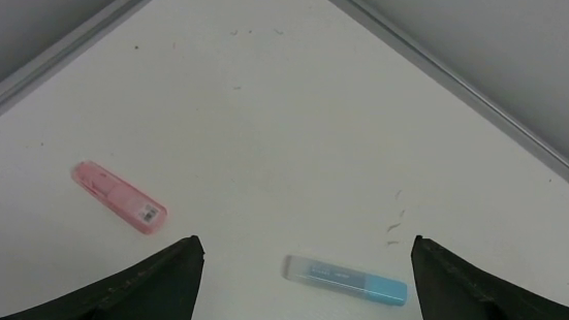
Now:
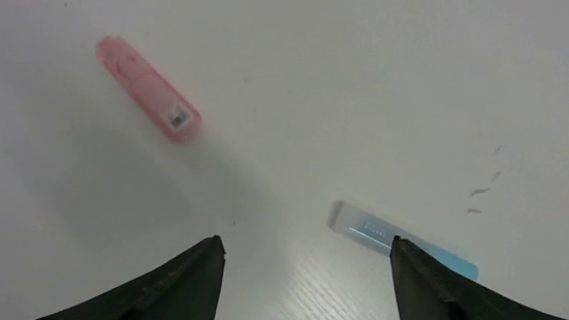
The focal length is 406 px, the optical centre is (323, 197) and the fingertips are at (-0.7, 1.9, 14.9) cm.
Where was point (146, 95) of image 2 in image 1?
[119, 202]
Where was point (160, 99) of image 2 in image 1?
[132, 202]
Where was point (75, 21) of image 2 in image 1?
[52, 155]
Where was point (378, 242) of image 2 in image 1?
[326, 280]
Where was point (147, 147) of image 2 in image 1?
[125, 242]
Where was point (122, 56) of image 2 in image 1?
[95, 175]
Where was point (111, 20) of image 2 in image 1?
[80, 148]
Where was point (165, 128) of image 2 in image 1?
[139, 224]
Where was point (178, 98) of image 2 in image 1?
[146, 199]
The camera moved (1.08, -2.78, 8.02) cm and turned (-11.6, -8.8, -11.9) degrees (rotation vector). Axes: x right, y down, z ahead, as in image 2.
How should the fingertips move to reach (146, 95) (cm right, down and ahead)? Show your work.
Match in image 1: (119, 202)
Lens distortion: small
Without the rotation = (119, 202) rotated by (11.6, 8.8, 11.9) degrees = (199, 87)
Disparity in x = 199 - 146 = 53 px
Pixels from centre = 199 - 323 = -124 px
Depth = (focal length * move right - pixels from centre * move ahead) / disparity = (406 * 1.08 - (-124) * 8.02) / 53 = (438.48 - (-994.48)) / 53 = 1432.96 / 53 = 27.0 cm
Right of the camera = (x - centre x) * depth / focal length = (146 - 323) * 27.0 / 406 = -11.8 cm
Down from the camera = (y - centre y) * depth / focal length = (95 - 197) * 27.0 / 406 = -6.8 cm
From the fingertips = (right, down, depth) - fingertips = (-11.8, -6.8, 27.0) - (-0.7, 1.9, 14.9) = (-11.1, -8.7, 12.1) cm
Between the fingers? no
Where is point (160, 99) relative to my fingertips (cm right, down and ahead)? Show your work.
Match in image 1: (132, 202)
Lens distortion: small
Without the rotation = (132, 202) rotated by (11.6, 8.8, 11.9) degrees = (211, 89)
Disparity in x = 211 - 160 = 51 px
Pixels from centre = 211 - 323 = -112 px
Depth = (focal length * move right - pixels from centre * move ahead) / disparity = (406 * 1.08 - (-112) * 8.02) / 51 = (438.48 - (-898.24)) / 51 = 1336.72 / 51 = 26.2 cm
Right of the camera = (x - centre x) * depth / focal length = (160 - 323) * 26.2 / 406 = -10.5 cm
Down from the camera = (y - centre y) * depth / focal length = (99 - 197) * 26.2 / 406 = -6.3 cm
From the fingertips = (right, down, depth) - fingertips = (-10.5, -6.3, 26.2) - (-0.7, 1.9, 14.9) = (-9.8, -8.2, 11.3) cm
Between the fingers? no
